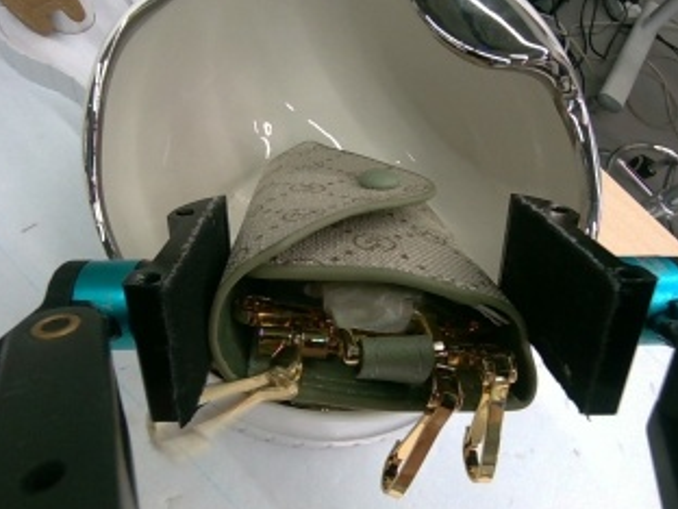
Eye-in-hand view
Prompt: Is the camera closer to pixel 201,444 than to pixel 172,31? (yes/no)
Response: no

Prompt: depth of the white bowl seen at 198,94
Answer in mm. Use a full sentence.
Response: Looking through the camera, the white bowl seen at 198,94 is about 137 millimetres away.

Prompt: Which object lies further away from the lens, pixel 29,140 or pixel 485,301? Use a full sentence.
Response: Measured from the camera, the farther of pixel 29,140 and pixel 485,301 is pixel 29,140.

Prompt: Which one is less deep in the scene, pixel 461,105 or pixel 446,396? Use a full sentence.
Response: In this photo, of pixel 461,105 and pixel 446,396, the one closer to the camera is pixel 446,396.

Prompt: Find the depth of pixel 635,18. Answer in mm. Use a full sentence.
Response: Along the camera's viewing axis, pixel 635,18 is 1435 millimetres out.

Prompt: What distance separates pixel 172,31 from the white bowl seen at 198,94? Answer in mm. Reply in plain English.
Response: Straight-line distance, pixel 172,31 to the white bowl seen at 198,94: 19 millimetres.

